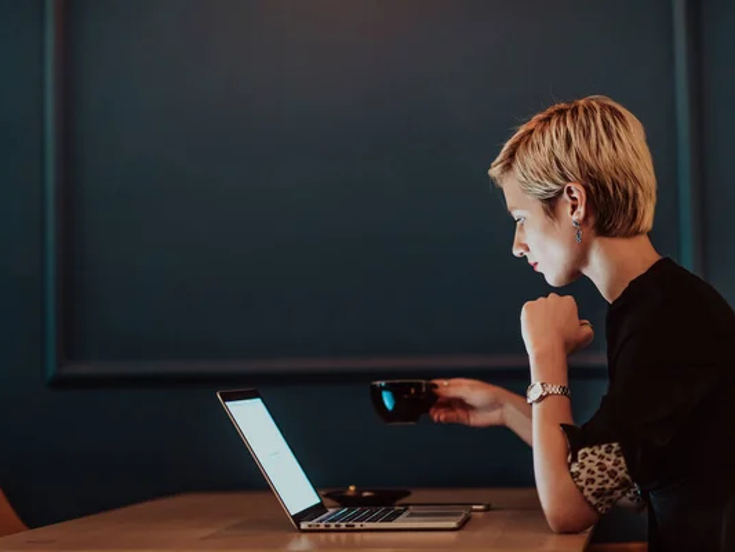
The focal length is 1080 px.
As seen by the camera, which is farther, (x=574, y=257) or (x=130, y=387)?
(x=130, y=387)

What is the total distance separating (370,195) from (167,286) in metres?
0.53

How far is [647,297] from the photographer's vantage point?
1697 millimetres

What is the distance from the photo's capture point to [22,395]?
2.63 metres

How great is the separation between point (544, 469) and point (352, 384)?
951mm

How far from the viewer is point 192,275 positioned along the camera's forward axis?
2.60 m

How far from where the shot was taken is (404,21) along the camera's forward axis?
2583mm

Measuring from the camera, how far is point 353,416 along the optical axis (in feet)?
8.36

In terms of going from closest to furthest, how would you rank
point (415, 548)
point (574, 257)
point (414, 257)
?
1. point (415, 548)
2. point (574, 257)
3. point (414, 257)

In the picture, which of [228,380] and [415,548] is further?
[228,380]

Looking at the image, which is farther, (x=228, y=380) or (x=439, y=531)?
(x=228, y=380)

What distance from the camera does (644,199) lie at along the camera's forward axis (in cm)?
176

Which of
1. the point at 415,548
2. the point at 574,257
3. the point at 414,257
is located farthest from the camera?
the point at 414,257

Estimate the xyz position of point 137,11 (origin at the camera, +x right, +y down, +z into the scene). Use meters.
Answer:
(-0.56, -0.65, 2.65)

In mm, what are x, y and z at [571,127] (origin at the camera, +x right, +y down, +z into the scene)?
(335, -243, 1783)

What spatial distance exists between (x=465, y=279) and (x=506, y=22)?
2.02 feet

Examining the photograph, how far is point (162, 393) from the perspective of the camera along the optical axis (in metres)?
2.59

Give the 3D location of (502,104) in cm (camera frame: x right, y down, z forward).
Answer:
(32, -40, 256)

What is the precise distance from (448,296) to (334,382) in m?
0.34

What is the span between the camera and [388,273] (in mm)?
2551

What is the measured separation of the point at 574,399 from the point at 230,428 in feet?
2.66

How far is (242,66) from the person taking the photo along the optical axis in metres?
2.62

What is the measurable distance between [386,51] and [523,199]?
34.5 inches
